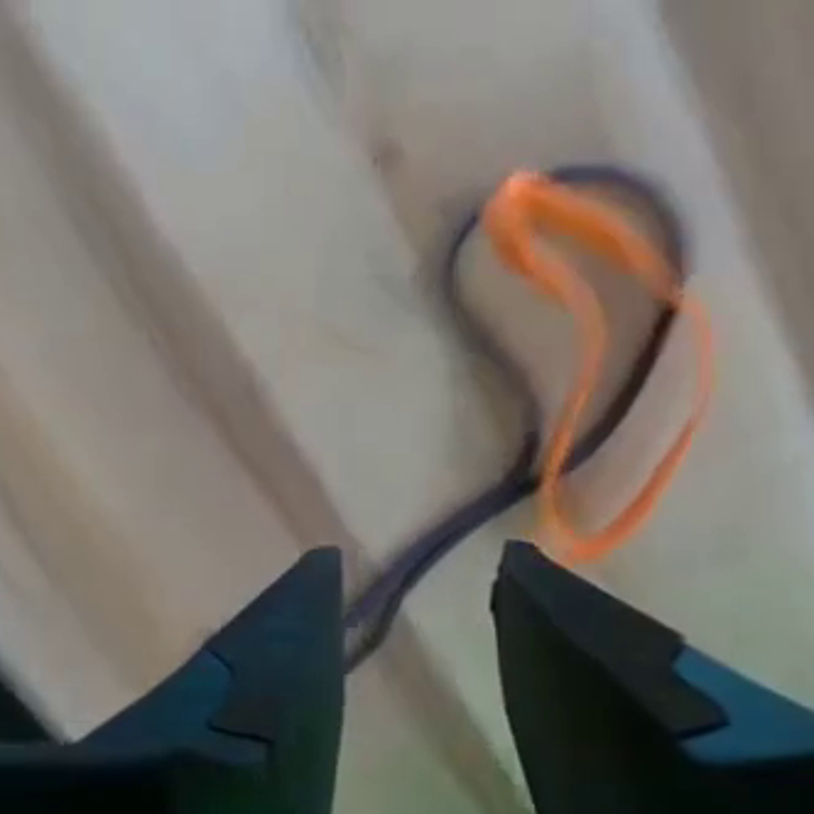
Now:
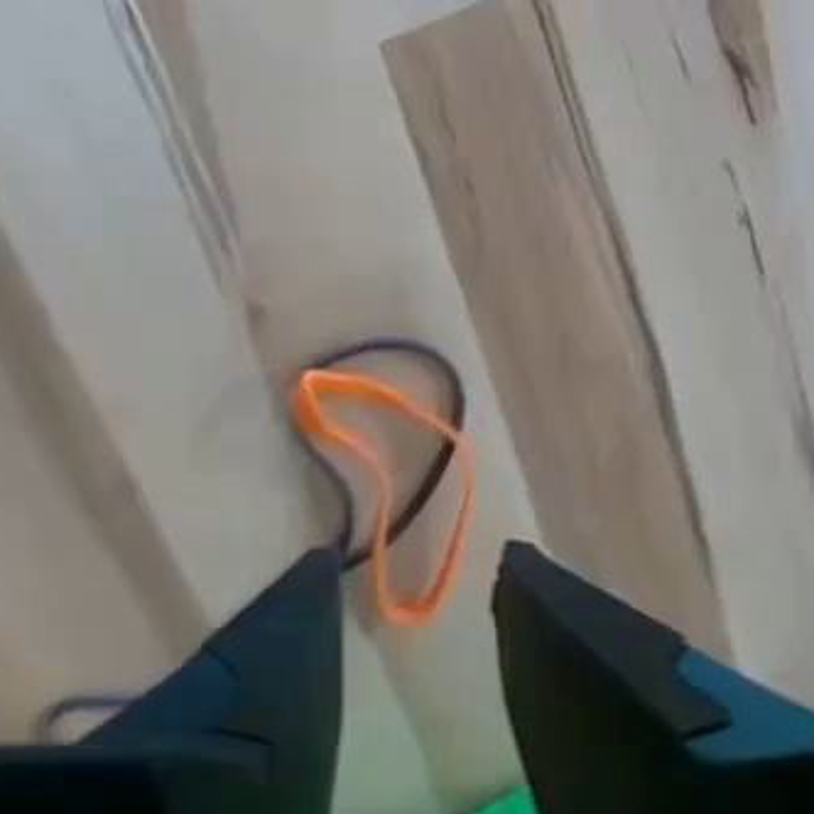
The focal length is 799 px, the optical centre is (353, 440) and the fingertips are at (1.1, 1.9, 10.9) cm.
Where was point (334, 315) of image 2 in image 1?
[496, 141]
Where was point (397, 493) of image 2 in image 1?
[598, 387]
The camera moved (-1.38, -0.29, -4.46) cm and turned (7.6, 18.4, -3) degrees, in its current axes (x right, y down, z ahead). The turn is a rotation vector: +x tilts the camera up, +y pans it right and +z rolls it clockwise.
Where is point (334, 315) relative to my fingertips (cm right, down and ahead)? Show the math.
Same point in image 1: (496, 141)
Lens distortion: small
Corrected for the turn = (496, 141) rotated by (-7.6, -18.4, 3) degrees = (248, 260)
Shift in x = 248 - 334 = -86 px
Pixels from centre = 248 - 353 = -105 px
Depth = (focal length * move right - pixels from centre * move ahead) / shift = (799 * (-1.38) - (-105) * (-4.46)) / (-86) = (-1102.62 - 468.3) / (-86) = -1570.92 / (-86) = 18.3 cm
Right of the camera = (x - centre x) * depth / focal length = (334 - 353) * 18.3 / 799 = -0.4 cm
Down from the camera = (y - centre y) * depth / focal length = (315 - 440) * 18.3 / 799 = -2.9 cm
From the fingertips = (right, down, depth) - fingertips = (-0.4, -2.9, 18.3) - (1.1, 1.9, 10.9) = (-1.5, -4.8, 7.4) cm
Between the fingers? no
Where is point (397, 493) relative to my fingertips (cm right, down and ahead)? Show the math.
Same point in image 1: (598, 387)
Lens distortion: small
Corrected for the turn = (598, 387) rotated by (-7.6, -18.4, 3) degrees = (334, 500)
Shift in x = 334 - 397 = -63 px
Pixels from centre = 334 - 353 = -19 px
Depth = (focal length * move right - pixels from centre * move ahead) / shift = (799 * (-1.38) - (-19) * (-4.46)) / (-63) = (-1102.62 - 84.74) / (-63) = -1187.36 / (-63) = 18.8 cm
Right of the camera = (x - centre x) * depth / focal length = (397 - 353) * 18.8 / 799 = 1.0 cm
Down from the camera = (y - centre y) * depth / focal length = (493 - 440) * 18.8 / 799 = 1.2 cm
From the fingertips = (right, down, depth) - fingertips = (1.0, 1.2, 18.8) - (1.1, 1.9, 10.9) = (-0.1, -0.7, 7.9) cm
Between the fingers? no
